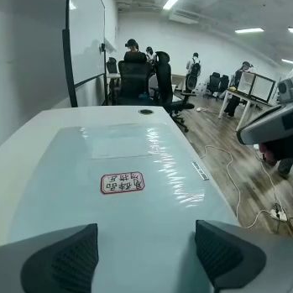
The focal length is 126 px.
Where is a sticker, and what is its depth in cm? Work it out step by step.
Pixel: (123, 183)
Endpoints: (100, 185), (143, 180)
Size in the image = √((143 - 100)² + (185 - 180)²) = 43 px
Actual size ≈ 7.5 cm
Depth = focal length × actual size / size in the image = 126 × 7.5 / 43 = 22.0 cm
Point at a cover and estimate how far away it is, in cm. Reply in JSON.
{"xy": [128, 153], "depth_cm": 28.0}
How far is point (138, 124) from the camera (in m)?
0.401
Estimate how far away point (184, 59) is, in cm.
356.4
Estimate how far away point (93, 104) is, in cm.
196.3
